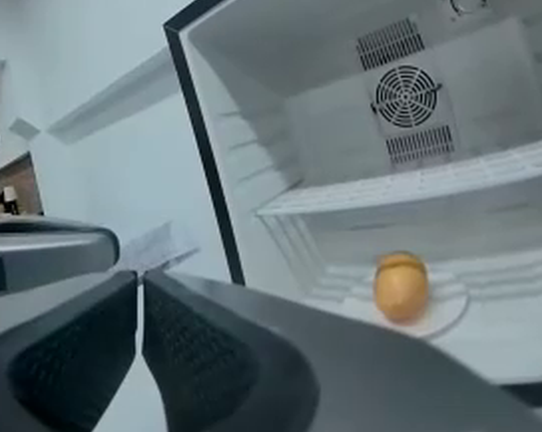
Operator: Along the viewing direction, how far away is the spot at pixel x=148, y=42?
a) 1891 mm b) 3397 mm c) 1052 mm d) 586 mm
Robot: c) 1052 mm
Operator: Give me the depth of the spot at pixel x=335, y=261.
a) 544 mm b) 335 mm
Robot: a) 544 mm
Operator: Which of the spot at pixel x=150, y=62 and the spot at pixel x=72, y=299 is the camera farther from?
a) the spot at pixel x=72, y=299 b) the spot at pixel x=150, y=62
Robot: b) the spot at pixel x=150, y=62
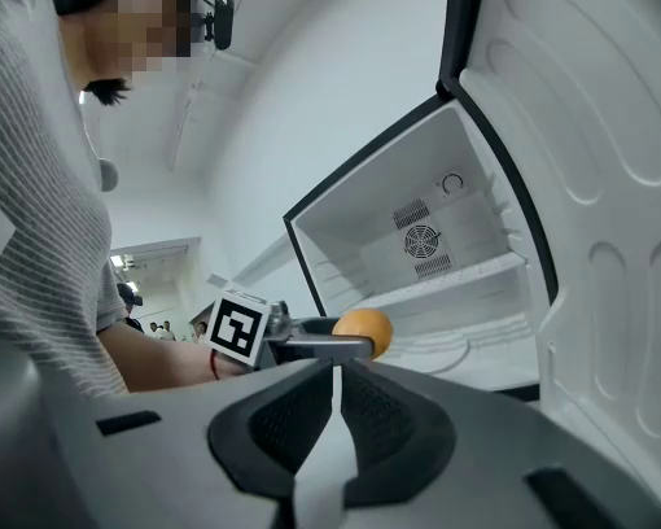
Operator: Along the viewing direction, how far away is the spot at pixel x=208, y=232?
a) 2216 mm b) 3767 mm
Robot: a) 2216 mm
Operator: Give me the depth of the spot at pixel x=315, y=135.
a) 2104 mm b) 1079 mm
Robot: b) 1079 mm
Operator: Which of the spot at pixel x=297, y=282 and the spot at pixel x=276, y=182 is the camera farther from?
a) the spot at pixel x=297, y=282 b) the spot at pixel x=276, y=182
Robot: a) the spot at pixel x=297, y=282
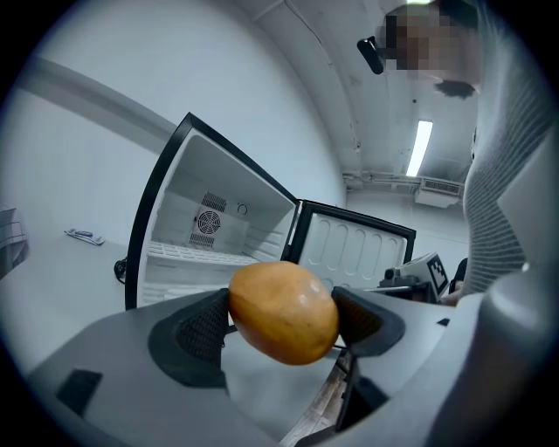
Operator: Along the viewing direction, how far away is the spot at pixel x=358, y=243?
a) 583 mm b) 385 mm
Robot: b) 385 mm
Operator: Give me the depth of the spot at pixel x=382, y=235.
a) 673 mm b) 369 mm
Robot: b) 369 mm
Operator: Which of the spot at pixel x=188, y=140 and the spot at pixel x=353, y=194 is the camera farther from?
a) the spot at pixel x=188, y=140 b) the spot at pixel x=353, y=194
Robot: b) the spot at pixel x=353, y=194
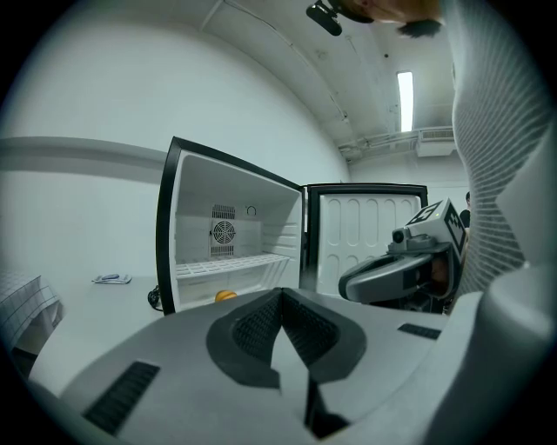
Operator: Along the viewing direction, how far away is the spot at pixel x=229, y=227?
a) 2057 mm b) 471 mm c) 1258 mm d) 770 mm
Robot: b) 471 mm
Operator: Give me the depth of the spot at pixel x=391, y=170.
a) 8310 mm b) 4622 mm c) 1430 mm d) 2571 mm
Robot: d) 2571 mm
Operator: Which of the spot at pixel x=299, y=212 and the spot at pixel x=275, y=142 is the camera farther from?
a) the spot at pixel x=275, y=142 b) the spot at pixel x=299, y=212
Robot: a) the spot at pixel x=275, y=142
